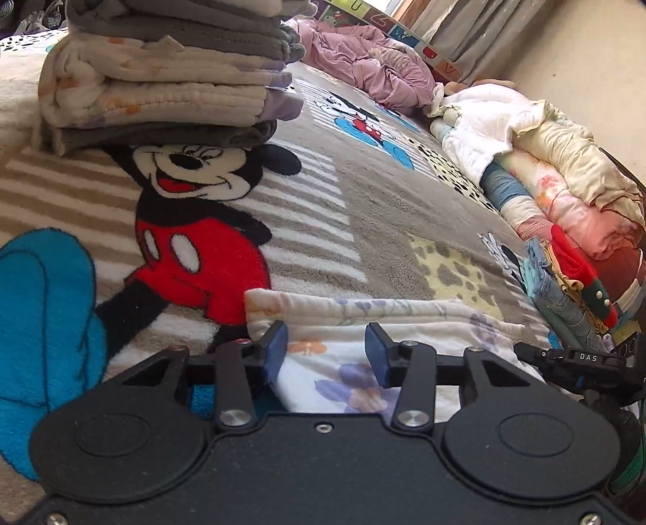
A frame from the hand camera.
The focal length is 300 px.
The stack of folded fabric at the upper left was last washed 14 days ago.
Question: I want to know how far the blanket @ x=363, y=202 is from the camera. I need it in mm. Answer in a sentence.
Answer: The distance between the lens and the blanket @ x=363, y=202 is 317 mm.

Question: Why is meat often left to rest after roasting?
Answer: Resting helps the meat hold on to its juices when it is cut.

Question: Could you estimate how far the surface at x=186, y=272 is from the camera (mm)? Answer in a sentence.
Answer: The surface at x=186, y=272 is at a depth of 150 mm.

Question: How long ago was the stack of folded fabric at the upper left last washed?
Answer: 14 days ago

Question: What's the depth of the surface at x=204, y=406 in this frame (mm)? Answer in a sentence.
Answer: The distance from the camera to the surface at x=204, y=406 is 101 mm.

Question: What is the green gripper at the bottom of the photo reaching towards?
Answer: The gripper is black, not green; it's reaching towards a white floral cloth.

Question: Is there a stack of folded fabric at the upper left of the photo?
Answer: Yes, several folded pieces of fabric are stacked there.

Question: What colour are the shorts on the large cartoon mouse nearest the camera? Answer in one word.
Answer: Red

